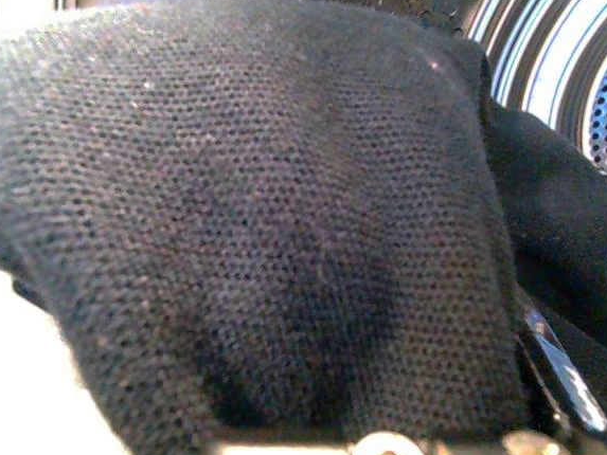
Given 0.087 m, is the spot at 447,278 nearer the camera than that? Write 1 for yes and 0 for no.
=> 1
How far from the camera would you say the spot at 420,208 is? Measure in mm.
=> 60 mm, roughly.
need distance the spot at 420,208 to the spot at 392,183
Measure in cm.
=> Just about 0.5 cm.
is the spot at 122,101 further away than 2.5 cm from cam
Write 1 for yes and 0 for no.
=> 1
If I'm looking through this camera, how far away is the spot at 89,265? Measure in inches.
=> It's about 2.2 in away.
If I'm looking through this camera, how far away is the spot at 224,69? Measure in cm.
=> 6.1 cm from the camera.
